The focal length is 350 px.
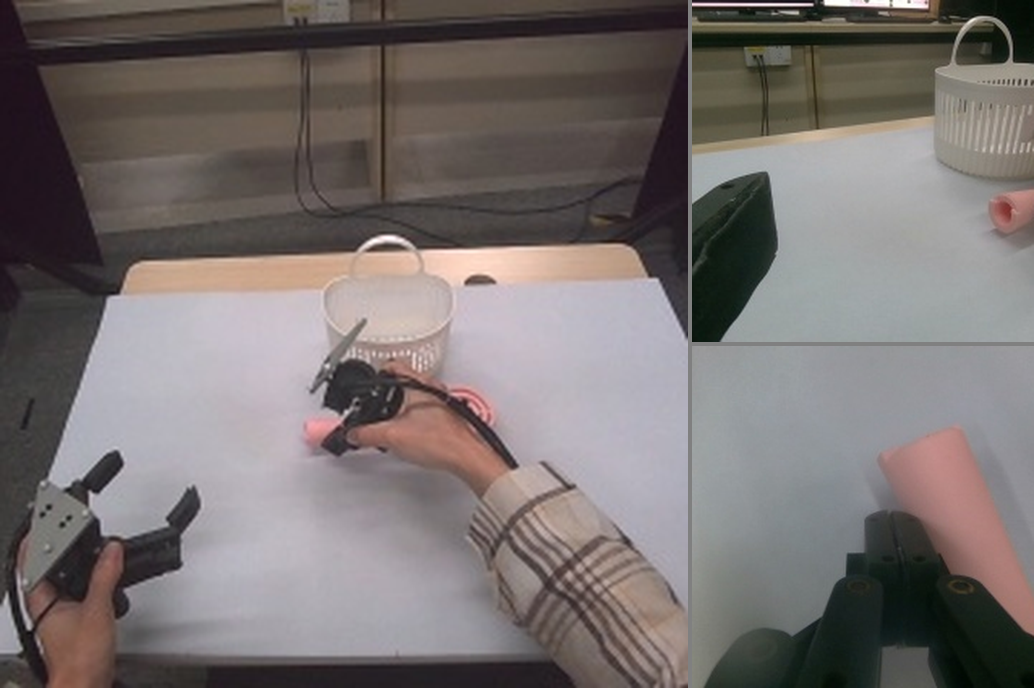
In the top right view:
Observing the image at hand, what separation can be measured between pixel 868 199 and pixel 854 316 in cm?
13.2

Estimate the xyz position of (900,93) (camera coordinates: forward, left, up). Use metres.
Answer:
(1.665, -0.181, 0.372)

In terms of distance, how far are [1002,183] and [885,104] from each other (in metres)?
1.36

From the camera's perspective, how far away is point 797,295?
0.23 m

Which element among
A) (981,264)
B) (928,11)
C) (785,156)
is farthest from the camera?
(928,11)

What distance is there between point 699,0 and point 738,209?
1811mm

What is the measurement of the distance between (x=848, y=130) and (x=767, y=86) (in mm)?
1005

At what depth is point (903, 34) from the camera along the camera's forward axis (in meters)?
1.54

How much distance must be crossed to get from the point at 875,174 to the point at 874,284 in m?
0.16

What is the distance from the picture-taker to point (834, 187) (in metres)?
0.35

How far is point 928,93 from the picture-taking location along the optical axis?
5.597 ft

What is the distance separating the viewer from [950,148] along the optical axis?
370mm

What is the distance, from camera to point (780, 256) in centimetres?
26.3

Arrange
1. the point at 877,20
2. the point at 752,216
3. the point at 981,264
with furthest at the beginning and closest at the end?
the point at 877,20, the point at 981,264, the point at 752,216

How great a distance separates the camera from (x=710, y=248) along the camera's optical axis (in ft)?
0.21

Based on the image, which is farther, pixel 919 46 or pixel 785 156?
pixel 919 46

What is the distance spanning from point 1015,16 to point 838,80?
83.6 cm

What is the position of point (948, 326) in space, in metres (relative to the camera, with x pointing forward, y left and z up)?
(0.200, -0.050, -0.090)

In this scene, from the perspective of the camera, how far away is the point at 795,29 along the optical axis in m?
1.37

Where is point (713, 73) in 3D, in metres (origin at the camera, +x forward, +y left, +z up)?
(1.368, 0.546, 0.362)

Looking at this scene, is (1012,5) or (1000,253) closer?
(1000,253)

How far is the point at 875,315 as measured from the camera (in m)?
0.21

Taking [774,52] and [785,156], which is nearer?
[785,156]
